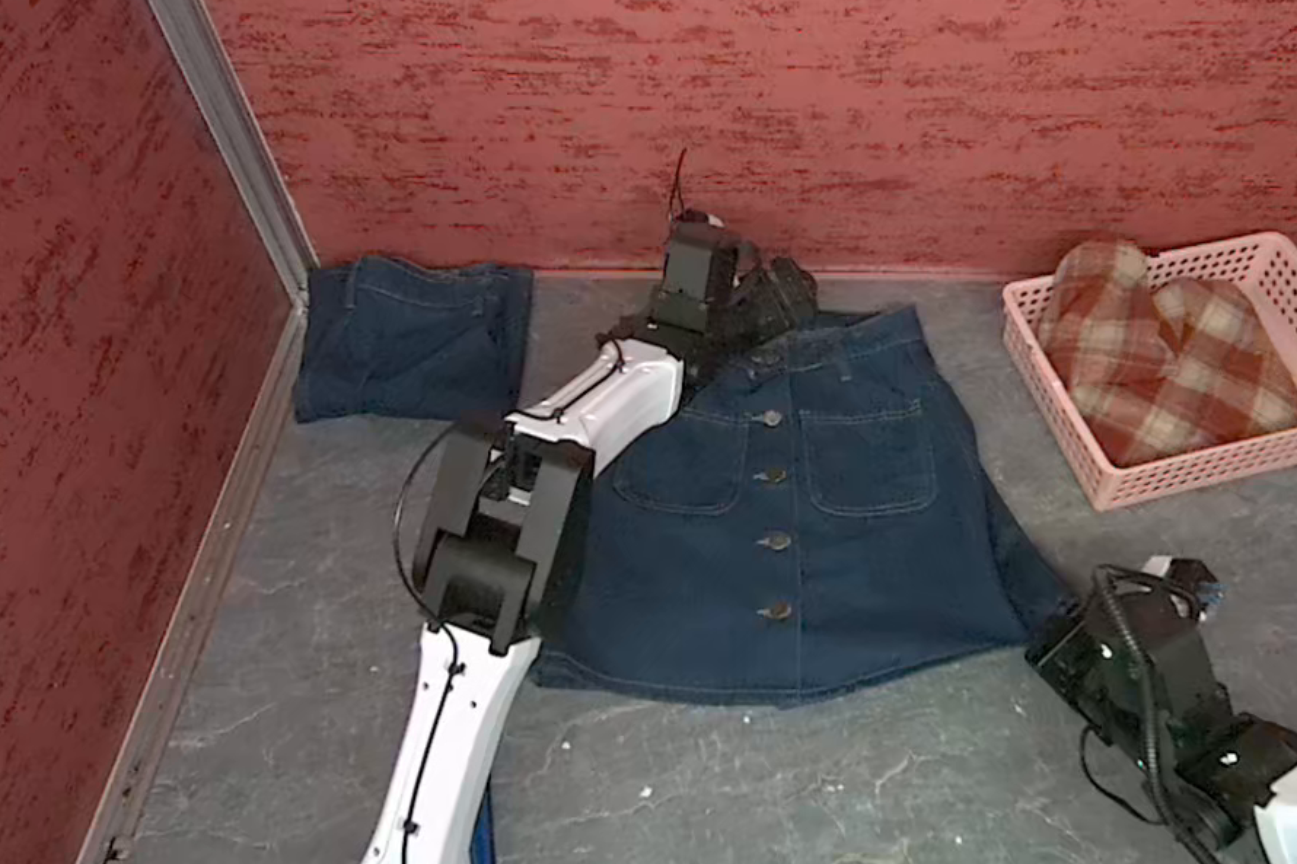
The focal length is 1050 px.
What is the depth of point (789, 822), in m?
0.850
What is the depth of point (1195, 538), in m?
1.014
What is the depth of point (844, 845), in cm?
84.0
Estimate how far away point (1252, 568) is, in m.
1.014
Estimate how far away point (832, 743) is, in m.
0.890
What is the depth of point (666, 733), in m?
0.898
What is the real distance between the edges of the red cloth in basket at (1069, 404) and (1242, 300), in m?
0.249
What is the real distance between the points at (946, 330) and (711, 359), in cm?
39.9
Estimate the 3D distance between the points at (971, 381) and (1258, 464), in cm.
29.7
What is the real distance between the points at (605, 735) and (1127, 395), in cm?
61.7
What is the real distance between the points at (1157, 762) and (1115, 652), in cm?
7.0
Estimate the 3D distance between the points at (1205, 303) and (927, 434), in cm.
35.6
